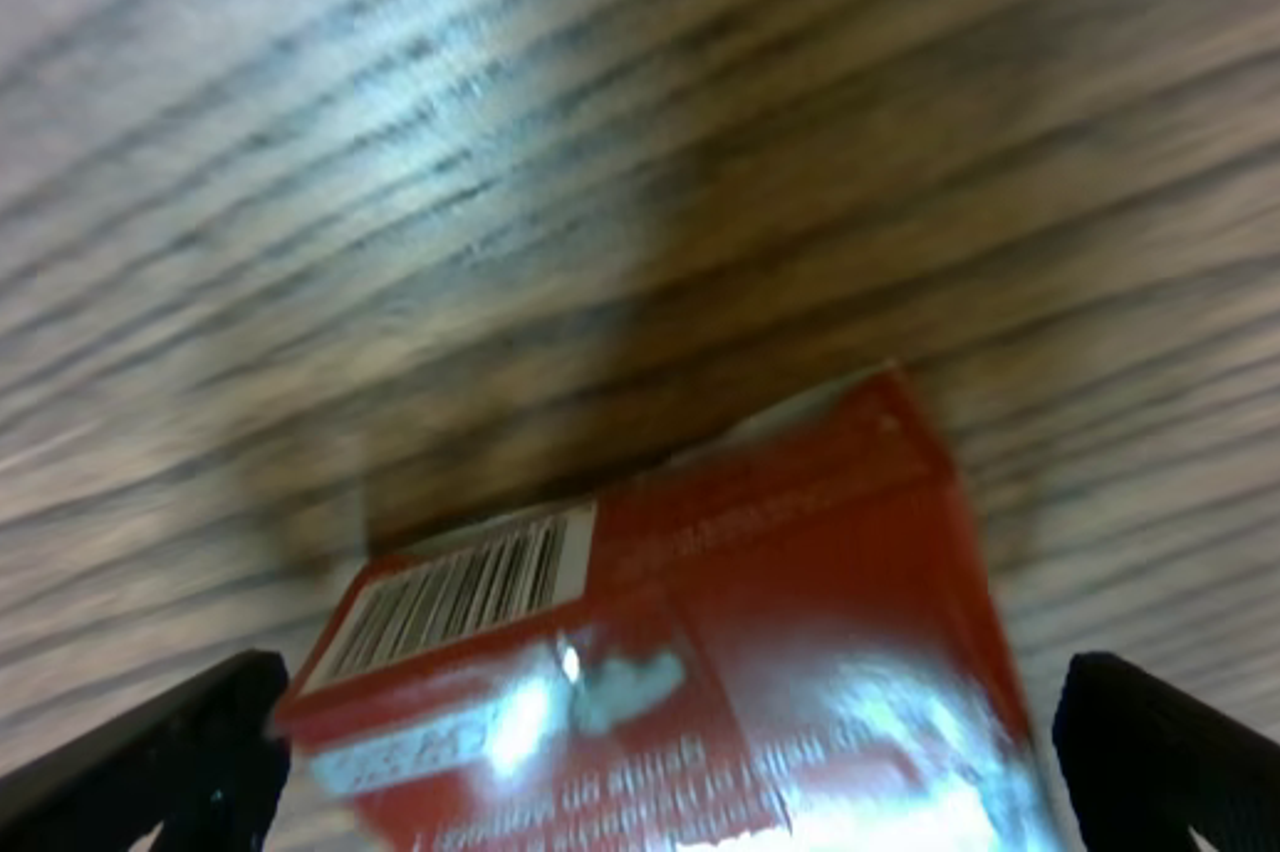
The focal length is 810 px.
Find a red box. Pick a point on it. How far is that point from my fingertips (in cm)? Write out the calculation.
Where the fingertips would meet: pixel (662, 698), depth ≈ 9.5 cm
Red box: pixel (689, 665), depth ≈ 7.5 cm
Ahead = object depth - fingertip depth = 7.5 - 9.5 = -2.0 cm
Right of the fingertips ≈ 0.3 cm
Down from the fingertips ≈ -1.0 cm
Distance = √(ahead² + right² + down²) = √((-2.0)² + 0.3² + (-1.0)²) = 2.3 cm
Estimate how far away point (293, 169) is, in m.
0.08
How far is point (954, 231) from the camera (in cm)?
8.6
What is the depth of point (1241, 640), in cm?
11.3
